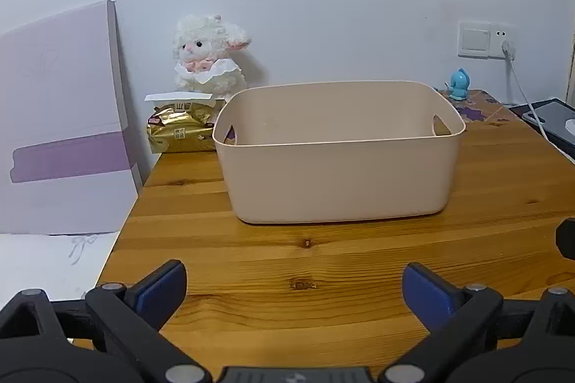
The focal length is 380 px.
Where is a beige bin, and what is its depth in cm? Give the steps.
Position in the image: (321, 151)
Opposite edges: (219, 158), (458, 145)
Span in pixels = √((458 − 219)² + (158 − 145)²) = 239 px
Real span ≈ 26.5 cm
Depth = focal length × real span ÷ span in pixels = 380 × 26.5 ÷ 239 = 42.1 cm
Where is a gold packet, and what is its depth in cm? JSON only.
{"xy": [179, 126], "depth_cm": 64.0}
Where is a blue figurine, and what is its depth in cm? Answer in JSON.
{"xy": [458, 89], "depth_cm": 78.4}
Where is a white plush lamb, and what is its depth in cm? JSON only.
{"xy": [204, 40], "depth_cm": 67.6}
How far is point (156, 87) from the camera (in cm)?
81.8
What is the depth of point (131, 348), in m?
0.07
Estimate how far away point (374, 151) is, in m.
0.38
